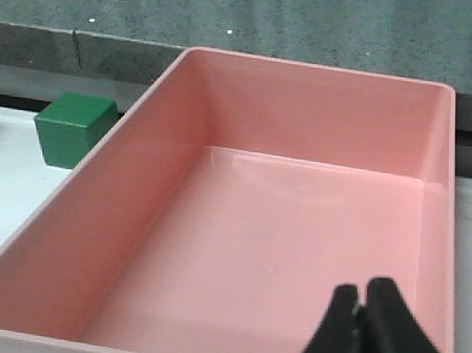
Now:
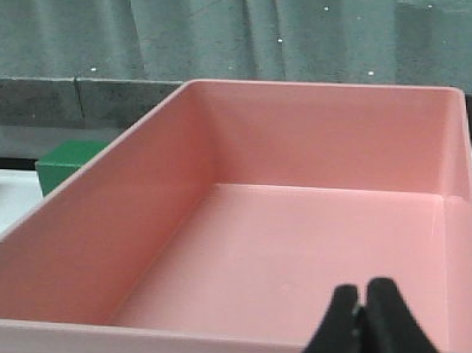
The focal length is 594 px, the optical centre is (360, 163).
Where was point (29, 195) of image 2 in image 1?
[25, 139]
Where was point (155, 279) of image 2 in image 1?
[149, 250]
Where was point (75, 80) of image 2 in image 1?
[74, 33]
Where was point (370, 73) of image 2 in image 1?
[367, 53]
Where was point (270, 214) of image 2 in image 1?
[259, 187]
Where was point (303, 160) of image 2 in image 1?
[294, 134]
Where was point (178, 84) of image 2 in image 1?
[177, 49]
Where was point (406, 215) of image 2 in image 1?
[386, 200]
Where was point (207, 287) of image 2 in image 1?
[197, 262]
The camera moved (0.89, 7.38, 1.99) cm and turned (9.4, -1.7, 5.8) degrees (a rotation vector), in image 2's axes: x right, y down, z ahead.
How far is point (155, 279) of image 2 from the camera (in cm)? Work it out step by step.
In image 1: (149, 250)
Lens distortion: small
With the camera's turn undone = (149, 250) rotated by (-9.4, 1.7, -5.8) degrees = (176, 372)
Shift in y = 372 - 279 = 93 px
Pixels from centre = 372 - 163 = 209 px
Depth = (focal length * move down - pixels from centre * move ahead) / shift = (594 * 7.38 - 209 * 1.99) / 93 = (4383.72 - 415.91) / 93 = 3967.81 / 93 = 42.7 cm
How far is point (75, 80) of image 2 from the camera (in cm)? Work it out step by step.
In image 1: (74, 33)
Lens distortion: small
With the camera's turn undone = (74, 33) rotated by (-9.4, 1.7, -5.8) degrees = (94, 161)
Shift in y = 161 - 80 = 81 px
Pixels from centre = 161 - 163 = -2 px
Depth = (focal length * move down - pixels from centre * move ahead) / shift = (594 * 7.38 - (-2) * 1.99) / 81 = (4383.72 - (-3.98)) / 81 = 4387.7 / 81 = 54.2 cm
